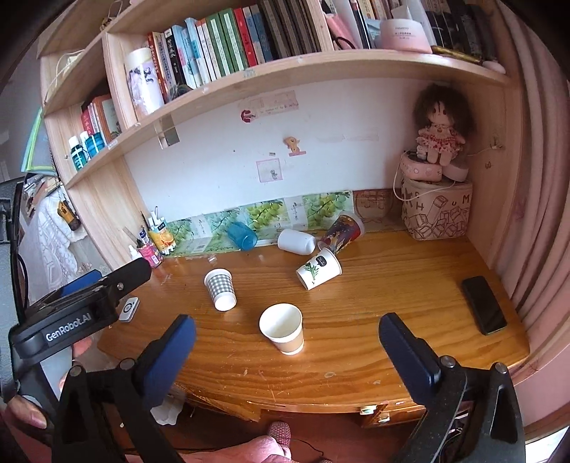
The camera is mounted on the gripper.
### Held up as a printed transparency and seen from its reverse side, which side of the doll would the blue plastic cup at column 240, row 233 be on, left or right?
Right.

### From the camera's view, which side of the blue plastic cup should you push, left or right, to slide it toward the doll?
Left.

### If a fog effect that thickens with distance were added to this image, which of the blue plastic cup or the doll would stay more clearly visible?
The doll.

